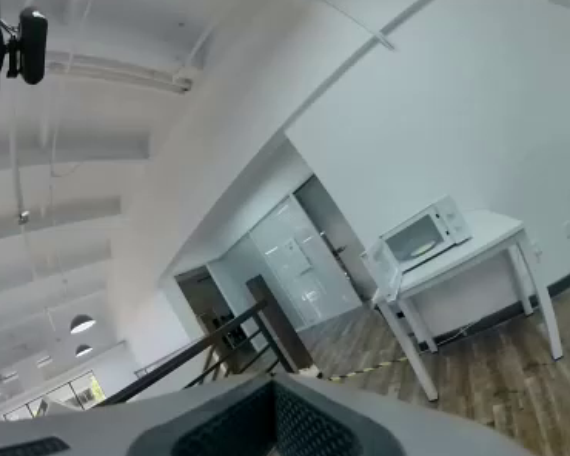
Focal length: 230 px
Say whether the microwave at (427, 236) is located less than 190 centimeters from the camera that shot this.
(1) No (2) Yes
2
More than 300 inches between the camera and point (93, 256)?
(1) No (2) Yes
1
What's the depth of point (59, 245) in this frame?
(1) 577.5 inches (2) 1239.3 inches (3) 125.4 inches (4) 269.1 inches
3
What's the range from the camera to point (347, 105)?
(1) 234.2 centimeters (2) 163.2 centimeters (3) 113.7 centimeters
2
